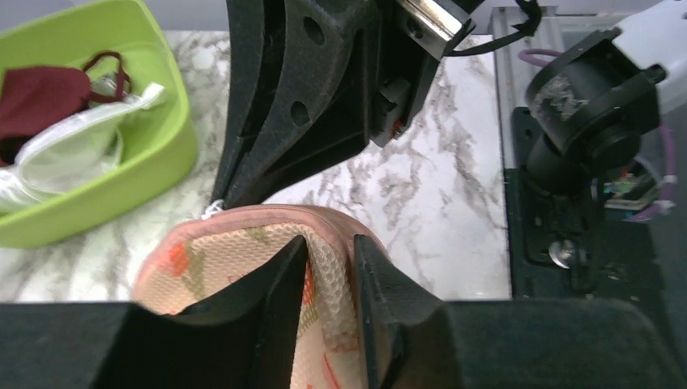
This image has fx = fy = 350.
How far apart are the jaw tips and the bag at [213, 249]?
roughly 53 mm
